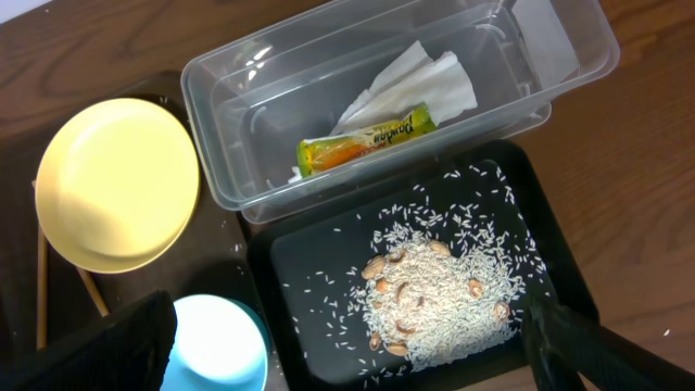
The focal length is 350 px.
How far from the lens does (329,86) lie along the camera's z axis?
374 millimetres

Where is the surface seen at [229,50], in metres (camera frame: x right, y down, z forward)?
(-0.093, -0.117, 0.286)

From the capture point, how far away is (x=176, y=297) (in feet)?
1.20

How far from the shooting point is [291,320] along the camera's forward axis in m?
0.35

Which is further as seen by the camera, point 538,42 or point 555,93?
point 538,42

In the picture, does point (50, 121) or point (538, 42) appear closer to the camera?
point (538, 42)

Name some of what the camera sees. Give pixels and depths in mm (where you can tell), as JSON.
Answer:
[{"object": "clear tub", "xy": [325, 65]}, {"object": "black tray", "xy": [315, 261], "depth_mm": 353}, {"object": "wrapper", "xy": [369, 141], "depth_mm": 332}]

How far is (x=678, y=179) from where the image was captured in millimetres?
330

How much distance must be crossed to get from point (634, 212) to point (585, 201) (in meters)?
0.04

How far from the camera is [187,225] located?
0.37 metres

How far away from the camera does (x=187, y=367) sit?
0.36 meters

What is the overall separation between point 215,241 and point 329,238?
121 millimetres

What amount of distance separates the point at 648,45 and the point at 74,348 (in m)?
0.49

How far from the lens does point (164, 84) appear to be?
15.56 inches

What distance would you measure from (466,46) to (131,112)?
1.215 ft

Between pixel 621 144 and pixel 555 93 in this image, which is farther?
pixel 621 144

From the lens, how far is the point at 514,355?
0.32m

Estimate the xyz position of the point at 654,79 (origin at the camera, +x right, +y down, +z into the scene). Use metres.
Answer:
(0.305, -0.112, 0.344)
